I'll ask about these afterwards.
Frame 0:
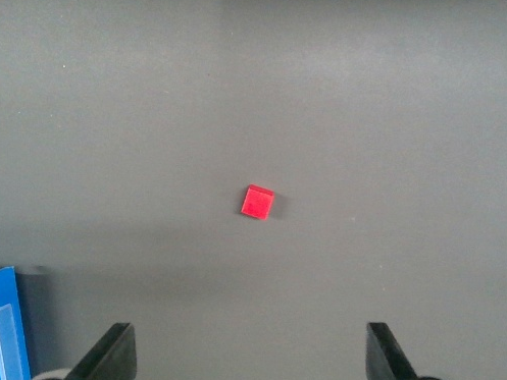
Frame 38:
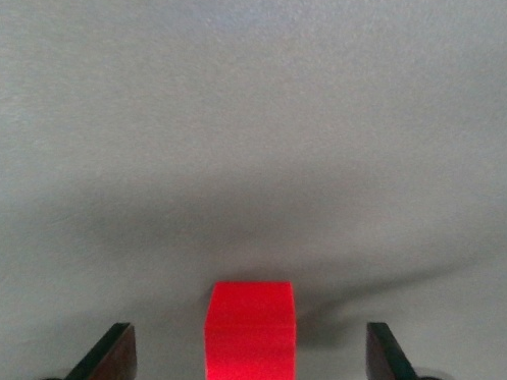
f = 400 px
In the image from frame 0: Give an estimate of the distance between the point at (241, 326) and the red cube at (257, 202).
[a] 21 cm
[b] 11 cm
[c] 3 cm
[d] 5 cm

a

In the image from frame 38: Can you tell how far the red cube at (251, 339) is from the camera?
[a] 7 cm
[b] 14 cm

b

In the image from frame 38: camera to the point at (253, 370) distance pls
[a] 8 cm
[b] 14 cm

b

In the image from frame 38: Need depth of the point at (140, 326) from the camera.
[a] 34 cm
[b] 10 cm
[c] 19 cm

c

